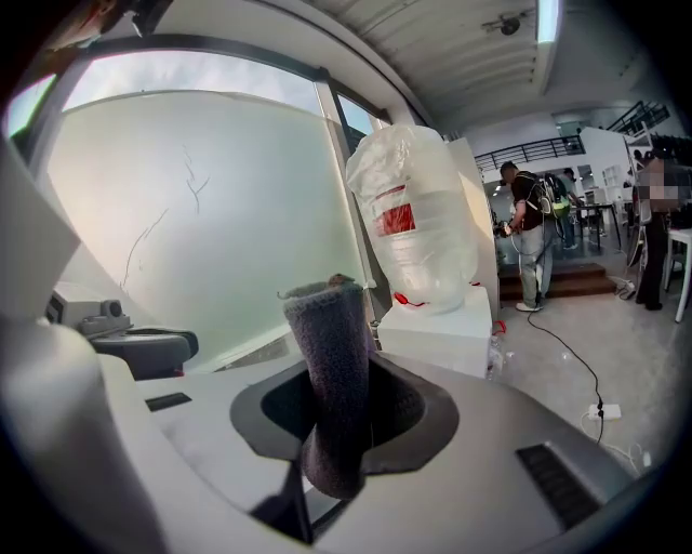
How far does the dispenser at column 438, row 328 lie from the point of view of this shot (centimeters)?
Roughly 33.9 cm from the viewpoint.
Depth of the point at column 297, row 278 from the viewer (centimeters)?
Looks like 74.8 cm.
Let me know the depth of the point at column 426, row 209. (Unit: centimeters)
It's about 31.0 cm away.
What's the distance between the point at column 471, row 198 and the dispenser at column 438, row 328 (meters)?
Close to 1.602 m.
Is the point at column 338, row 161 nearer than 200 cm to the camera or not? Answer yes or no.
yes
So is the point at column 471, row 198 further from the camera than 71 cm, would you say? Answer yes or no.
yes
